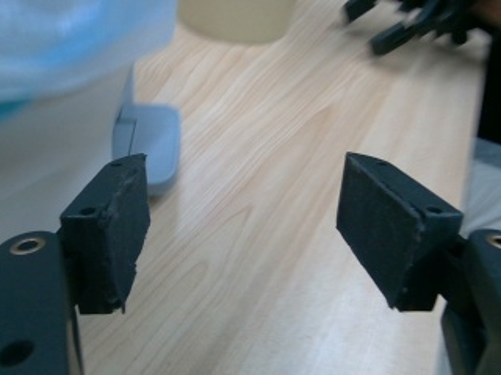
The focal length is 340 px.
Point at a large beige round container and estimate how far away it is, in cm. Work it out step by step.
Pixel: (246, 21)
Edge pixels: (183, 21), (288, 21)
Size in the image = 288 - 183 = 105 px
Real size ≈ 11.3 cm
Depth = focal length * real size / size in the image = 340 * 11.3 / 105 = 36.6 cm
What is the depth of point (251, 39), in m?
0.358
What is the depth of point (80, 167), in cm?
14.8
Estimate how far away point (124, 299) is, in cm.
8.3
